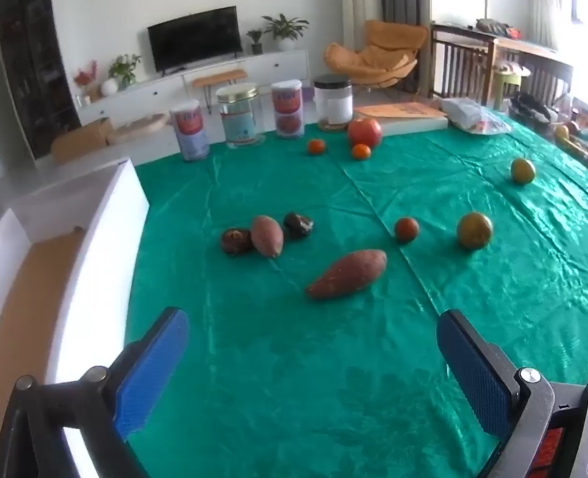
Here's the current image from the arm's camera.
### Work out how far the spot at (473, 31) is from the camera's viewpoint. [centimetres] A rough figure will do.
From the viewpoint of this photo, the spot at (473, 31) is 148 centimetres away.

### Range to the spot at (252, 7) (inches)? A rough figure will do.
The spot at (252, 7) has a depth from the camera of 87 inches.

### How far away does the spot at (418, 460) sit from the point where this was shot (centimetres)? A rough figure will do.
The z-distance from the camera to the spot at (418, 460) is 18 centimetres.

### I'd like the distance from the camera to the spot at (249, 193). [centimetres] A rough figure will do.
In this image, the depth of the spot at (249, 193) is roughly 48 centimetres.

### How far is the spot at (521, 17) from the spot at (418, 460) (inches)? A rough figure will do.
Between the spot at (521, 17) and the spot at (418, 460), the distance is 153 inches.

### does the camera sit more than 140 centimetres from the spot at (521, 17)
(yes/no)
yes

